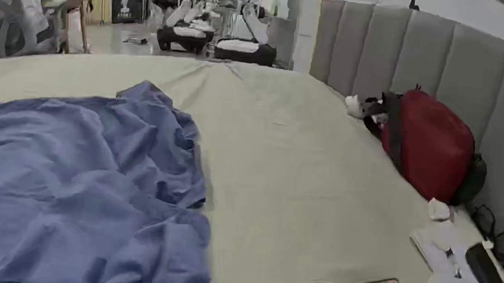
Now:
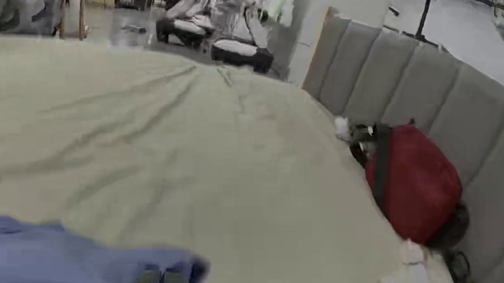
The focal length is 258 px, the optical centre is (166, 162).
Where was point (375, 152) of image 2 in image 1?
[388, 120]
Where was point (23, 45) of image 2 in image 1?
[34, 64]
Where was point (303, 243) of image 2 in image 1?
[336, 209]
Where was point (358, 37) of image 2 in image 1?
[355, 15]
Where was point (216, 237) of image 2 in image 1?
[254, 210]
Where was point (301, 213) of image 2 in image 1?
[329, 183]
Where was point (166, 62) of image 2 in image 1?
[176, 64]
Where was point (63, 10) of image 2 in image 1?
[65, 29]
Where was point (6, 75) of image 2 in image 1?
[24, 91]
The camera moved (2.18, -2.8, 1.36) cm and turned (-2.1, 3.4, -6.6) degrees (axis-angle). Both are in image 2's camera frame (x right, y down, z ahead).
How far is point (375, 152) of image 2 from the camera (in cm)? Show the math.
Same point in image 1: (388, 120)
Lens distortion: too large to triangulate
Depth: about 43.6 cm
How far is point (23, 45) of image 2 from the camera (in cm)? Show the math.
Same point in image 1: (34, 64)
Lens distortion: too large to triangulate
Depth: about 76.4 cm
